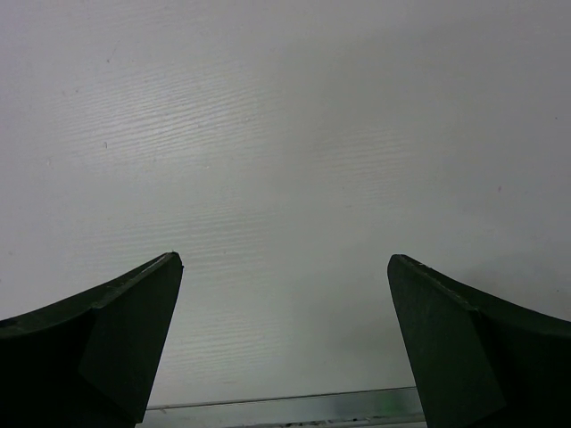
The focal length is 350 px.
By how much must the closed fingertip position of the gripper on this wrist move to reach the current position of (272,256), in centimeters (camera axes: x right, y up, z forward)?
(-0.8, -1.3, 12.4)

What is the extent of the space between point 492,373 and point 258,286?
0.698 feet

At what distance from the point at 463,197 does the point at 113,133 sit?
275 mm

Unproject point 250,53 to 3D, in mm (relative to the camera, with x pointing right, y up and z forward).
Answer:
(-25, 122, 267)

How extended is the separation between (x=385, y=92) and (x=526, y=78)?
0.323ft

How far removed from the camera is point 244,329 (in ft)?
0.91

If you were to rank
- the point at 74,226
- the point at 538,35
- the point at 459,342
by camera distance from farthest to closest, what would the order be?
1. the point at 74,226
2. the point at 538,35
3. the point at 459,342

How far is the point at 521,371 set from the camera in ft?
0.21

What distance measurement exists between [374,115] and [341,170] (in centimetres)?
4.7

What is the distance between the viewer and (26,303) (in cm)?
29.7

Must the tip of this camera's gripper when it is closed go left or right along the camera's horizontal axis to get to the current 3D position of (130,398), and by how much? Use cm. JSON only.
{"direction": "left", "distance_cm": 4.5}

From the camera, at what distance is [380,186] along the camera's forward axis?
0.26m

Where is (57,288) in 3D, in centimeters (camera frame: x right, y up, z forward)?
(-19.0, -6.4, 29.4)

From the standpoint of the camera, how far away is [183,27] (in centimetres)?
27.2

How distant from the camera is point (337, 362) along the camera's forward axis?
0.890 ft

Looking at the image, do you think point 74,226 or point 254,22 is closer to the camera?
point 254,22

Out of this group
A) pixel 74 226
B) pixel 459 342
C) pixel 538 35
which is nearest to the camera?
pixel 459 342

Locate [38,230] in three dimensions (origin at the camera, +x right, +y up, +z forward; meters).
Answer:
(-0.205, -0.015, 0.293)

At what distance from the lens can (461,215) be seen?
0.26m

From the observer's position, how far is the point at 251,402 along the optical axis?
0.920 feet

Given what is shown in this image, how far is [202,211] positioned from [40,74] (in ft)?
0.58

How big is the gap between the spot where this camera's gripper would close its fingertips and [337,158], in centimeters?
13.7

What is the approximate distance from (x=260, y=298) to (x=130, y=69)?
20.9 cm

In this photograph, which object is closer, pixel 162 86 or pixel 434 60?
pixel 434 60

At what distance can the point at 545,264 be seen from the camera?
25.1 centimetres

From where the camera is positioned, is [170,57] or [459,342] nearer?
[459,342]

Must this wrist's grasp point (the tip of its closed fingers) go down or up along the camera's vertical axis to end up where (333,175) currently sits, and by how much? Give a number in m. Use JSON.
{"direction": "up", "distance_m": 0.049}
